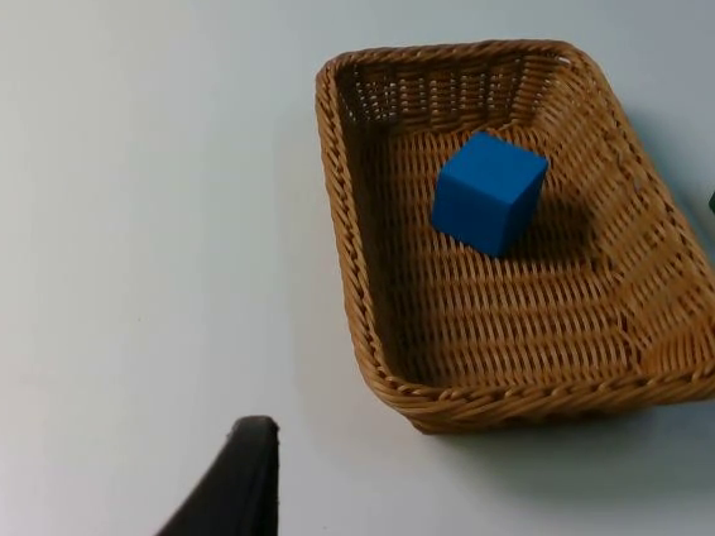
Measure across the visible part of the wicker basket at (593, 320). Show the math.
Physical size: about 19.6 cm
Edge pixels: (339, 250), (676, 208)
Apparent size = sqrt((676 - 339)^2 + (250 - 208)^2) = 340 px
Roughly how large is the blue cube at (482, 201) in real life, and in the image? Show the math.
Physical size: about 6.9 cm
Edge pixels: (465, 243), (508, 143)
Apparent size = sqrt((508 - 465)^2 + (243 - 143)^2) = 109 px
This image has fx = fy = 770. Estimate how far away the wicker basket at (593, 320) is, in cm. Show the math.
Depth = focal length * physical size / apparent size = 770 * 19.6 / 340 = 44.4 cm
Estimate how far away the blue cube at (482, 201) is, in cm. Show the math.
Depth = focal length * physical size / apparent size = 770 * 6.9 / 109 = 48.7 cm
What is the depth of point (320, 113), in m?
0.52
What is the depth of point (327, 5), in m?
0.72
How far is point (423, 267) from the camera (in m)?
0.50
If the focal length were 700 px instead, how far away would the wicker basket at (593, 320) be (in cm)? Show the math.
Depth = focal length * physical size / apparent size = 700 * 19.6 / 340 = 40.4 cm
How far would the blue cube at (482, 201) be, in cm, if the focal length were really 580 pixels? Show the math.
Depth = focal length * physical size / apparent size = 580 * 6.9 / 109 = 36.7 cm
